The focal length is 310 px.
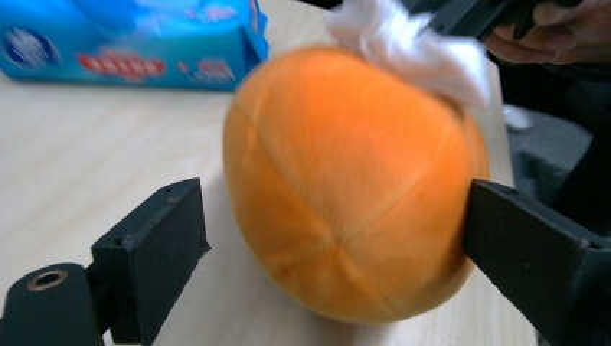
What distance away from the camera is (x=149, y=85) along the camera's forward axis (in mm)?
260

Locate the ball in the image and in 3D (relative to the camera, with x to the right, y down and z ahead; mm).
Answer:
(353, 189), at (14, 5, 91)

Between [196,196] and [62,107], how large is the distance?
0.717 ft

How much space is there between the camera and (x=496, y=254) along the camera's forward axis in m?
0.081

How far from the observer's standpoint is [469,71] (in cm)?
9.8

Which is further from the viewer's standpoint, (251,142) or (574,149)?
(574,149)

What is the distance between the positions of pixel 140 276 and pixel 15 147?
21.8 centimetres

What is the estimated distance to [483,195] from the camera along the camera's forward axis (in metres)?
0.086

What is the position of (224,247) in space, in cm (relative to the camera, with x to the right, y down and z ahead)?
(-4.7, 4.3, 18.1)

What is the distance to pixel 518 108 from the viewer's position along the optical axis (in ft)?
5.021

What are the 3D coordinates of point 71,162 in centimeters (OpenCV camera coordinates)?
(-15.5, -0.7, 20.5)

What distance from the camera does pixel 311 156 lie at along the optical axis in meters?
0.093

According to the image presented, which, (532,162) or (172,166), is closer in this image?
(172,166)

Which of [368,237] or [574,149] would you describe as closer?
[368,237]

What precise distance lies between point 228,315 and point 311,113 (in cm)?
11.7

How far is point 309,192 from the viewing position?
0.300 feet

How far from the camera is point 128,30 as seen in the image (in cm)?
22.4

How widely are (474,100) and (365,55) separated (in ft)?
0.130
